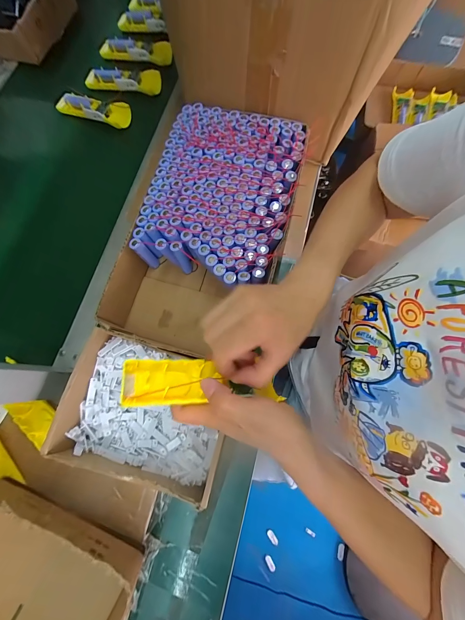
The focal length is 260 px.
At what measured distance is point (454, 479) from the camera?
0.172 meters

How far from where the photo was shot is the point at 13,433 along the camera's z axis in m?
0.382

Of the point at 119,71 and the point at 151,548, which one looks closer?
the point at 151,548

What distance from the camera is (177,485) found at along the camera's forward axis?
1.038ft

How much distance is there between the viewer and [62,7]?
54.6cm

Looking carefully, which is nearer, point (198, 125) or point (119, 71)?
point (198, 125)

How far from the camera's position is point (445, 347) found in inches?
7.52

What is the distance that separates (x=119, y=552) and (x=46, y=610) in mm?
139

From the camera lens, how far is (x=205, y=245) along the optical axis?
0.382 m

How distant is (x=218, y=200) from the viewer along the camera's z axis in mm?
397

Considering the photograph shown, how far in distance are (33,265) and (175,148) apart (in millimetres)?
599

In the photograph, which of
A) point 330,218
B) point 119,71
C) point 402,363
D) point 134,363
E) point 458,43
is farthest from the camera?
point 458,43

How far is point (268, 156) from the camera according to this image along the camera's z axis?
40.6 cm

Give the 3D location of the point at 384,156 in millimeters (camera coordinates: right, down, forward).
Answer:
(160, -162, 271)

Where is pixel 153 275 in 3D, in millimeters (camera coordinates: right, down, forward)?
(-134, -58, 438)

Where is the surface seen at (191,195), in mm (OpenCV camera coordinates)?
(-64, -178, 400)

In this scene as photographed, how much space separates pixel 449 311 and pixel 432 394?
2.53 inches

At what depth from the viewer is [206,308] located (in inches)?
16.62

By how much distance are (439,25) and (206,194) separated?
1.015m

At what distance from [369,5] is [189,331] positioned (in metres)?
0.525

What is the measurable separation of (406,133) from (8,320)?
94.5cm

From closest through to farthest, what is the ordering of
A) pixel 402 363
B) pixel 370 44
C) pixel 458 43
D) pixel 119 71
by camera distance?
pixel 402 363 → pixel 370 44 → pixel 119 71 → pixel 458 43

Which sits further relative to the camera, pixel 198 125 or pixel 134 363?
pixel 198 125
